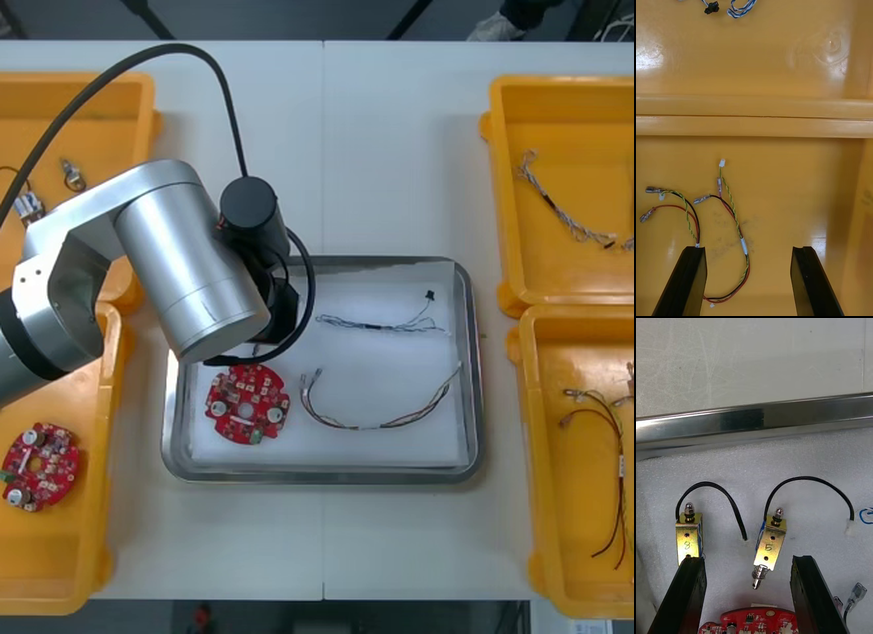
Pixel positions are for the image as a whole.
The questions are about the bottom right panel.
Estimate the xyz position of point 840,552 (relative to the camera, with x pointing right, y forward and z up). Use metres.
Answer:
(0.066, 0.140, -0.060)

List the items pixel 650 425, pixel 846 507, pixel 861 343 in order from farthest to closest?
pixel 846 507
pixel 861 343
pixel 650 425

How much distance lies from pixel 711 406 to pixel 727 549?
9.7 centimetres

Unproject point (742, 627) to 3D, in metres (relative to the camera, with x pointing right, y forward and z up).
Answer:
(-0.005, 0.135, -0.110)

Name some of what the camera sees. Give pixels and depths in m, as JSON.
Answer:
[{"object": "metal tray", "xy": [755, 419], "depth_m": 0.090}, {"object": "limp black leads", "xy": [708, 484], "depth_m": 0.125}]

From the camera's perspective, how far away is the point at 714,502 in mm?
128

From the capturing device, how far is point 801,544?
0.452 ft

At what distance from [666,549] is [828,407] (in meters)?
0.135

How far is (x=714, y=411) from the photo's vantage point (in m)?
0.089

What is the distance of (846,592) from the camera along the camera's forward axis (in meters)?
0.148

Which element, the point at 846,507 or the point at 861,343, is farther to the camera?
the point at 846,507

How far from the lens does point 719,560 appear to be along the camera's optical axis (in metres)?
0.138

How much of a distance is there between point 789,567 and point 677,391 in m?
0.141

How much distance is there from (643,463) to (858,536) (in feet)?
0.506

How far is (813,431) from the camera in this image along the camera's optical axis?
0.115m

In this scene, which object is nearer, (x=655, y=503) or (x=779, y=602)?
(x=655, y=503)

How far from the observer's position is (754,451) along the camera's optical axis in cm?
12.2

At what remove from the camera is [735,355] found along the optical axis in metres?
0.112
